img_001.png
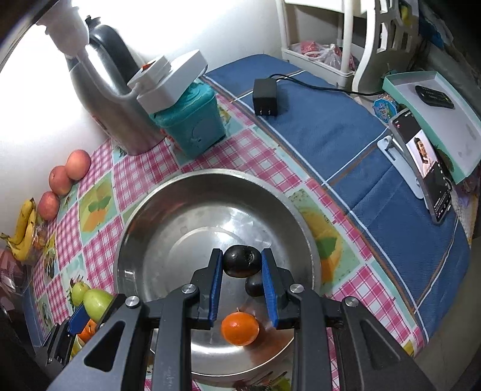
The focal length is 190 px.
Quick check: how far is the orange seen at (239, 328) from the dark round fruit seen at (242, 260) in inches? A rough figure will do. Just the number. 3
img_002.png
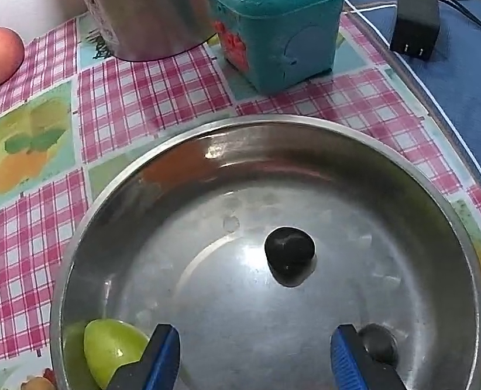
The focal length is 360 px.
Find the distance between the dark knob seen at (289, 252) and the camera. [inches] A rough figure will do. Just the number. 7
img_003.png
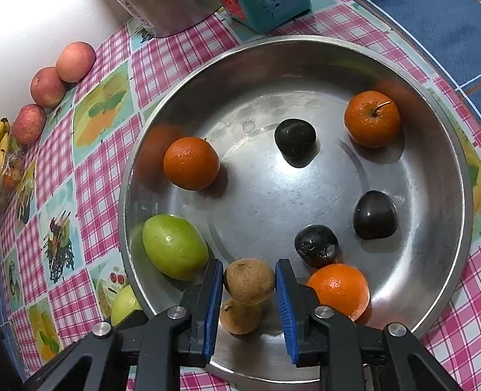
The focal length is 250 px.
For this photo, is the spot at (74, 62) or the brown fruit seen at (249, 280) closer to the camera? brown fruit seen at (249, 280)
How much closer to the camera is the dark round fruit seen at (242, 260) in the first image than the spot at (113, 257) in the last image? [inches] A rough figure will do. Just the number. 4
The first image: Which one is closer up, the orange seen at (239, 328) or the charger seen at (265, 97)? orange
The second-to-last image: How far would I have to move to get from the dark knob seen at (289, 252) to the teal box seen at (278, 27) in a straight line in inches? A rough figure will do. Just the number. 5
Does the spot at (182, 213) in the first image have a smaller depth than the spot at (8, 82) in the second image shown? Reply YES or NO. YES.
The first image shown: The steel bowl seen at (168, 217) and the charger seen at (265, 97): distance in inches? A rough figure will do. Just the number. 9
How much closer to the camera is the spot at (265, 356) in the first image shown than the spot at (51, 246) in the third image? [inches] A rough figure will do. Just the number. 5
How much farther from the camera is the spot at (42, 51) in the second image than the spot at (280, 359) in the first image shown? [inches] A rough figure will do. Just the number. 9
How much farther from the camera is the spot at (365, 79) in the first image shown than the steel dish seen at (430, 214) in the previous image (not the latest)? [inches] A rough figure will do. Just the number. 2
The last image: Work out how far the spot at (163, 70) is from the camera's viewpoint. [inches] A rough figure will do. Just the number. 9
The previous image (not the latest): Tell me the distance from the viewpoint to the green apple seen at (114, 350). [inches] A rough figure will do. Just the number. 6
